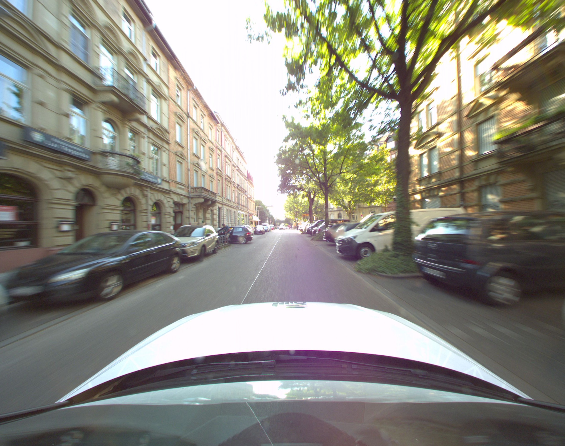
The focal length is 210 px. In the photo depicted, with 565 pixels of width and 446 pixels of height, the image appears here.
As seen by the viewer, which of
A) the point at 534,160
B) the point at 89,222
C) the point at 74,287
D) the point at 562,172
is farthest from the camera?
the point at 89,222

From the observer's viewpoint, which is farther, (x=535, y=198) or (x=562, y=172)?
(x=535, y=198)

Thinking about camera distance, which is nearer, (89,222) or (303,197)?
(89,222)

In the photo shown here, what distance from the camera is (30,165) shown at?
773cm

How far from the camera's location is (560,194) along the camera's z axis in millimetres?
8326

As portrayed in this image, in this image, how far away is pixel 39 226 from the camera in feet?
27.3

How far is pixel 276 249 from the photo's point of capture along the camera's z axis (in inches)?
488

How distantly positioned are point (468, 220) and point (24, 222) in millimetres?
13652

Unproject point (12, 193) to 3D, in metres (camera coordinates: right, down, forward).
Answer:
(-10.11, -1.02, 7.79)

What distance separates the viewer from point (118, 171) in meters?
12.0

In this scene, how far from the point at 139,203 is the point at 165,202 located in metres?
2.72

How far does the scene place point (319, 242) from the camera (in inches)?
676

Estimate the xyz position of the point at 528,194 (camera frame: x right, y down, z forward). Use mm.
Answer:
(10578, -1172, 9247)

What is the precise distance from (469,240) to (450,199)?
12526 millimetres

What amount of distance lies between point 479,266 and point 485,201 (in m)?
11.0

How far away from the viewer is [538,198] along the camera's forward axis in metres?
8.91

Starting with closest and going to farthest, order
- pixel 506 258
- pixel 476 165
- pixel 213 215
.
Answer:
pixel 506 258
pixel 476 165
pixel 213 215

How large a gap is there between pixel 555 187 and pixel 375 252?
26.1 ft

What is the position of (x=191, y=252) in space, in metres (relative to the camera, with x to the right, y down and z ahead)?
(-4.02, 1.26, 8.92)

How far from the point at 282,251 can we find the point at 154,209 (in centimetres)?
1119

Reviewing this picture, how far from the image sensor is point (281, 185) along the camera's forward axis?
98.8 feet

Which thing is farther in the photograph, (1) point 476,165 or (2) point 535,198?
(1) point 476,165

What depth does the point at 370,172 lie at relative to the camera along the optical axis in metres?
18.1
